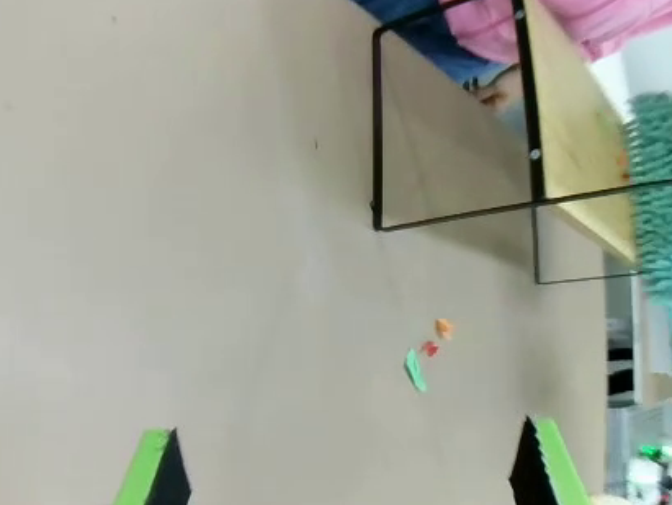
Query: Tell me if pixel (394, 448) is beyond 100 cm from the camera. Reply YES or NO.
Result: NO
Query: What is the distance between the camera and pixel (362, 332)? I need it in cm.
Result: 47.2
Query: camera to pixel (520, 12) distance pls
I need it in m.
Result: 0.442
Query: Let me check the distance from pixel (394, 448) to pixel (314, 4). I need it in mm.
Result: 393
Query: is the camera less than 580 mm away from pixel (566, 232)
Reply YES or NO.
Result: NO
